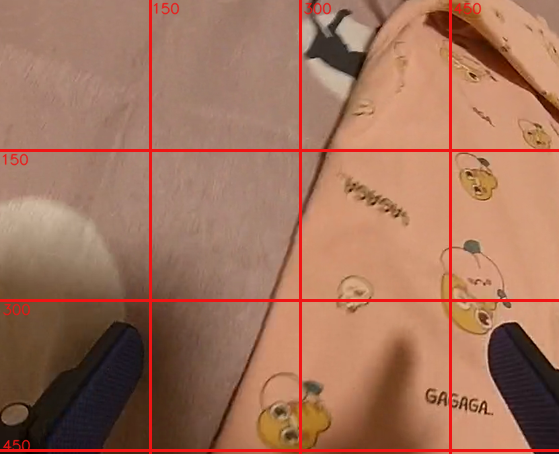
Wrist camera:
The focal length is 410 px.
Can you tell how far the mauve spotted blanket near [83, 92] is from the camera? 13 centimeters
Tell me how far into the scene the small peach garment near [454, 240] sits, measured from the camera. 16 centimeters
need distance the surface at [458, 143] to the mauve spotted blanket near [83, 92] 17 centimeters
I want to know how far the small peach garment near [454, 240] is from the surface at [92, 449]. 15 centimeters
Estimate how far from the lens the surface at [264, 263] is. 13 centimeters
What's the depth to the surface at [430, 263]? 15 centimeters
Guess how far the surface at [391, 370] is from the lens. 13 centimeters
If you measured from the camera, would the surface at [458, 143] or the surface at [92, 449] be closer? The surface at [92, 449]
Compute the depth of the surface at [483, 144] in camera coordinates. 19 centimeters
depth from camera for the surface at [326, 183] 14 centimeters
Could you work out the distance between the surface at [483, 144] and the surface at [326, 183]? 11 centimeters
